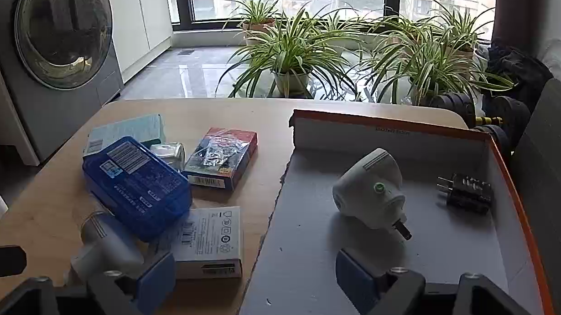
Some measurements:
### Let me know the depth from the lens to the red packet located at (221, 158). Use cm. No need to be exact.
It's 36 cm away.

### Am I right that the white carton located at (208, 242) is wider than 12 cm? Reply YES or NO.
NO.

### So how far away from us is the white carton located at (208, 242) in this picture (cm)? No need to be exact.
Approximately 26 cm.

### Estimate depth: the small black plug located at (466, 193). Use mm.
I'd say 279 mm.

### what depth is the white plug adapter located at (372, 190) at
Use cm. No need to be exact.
26 cm from the camera.

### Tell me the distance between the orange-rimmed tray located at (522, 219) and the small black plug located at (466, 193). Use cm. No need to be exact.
About 7 cm, straight-line.

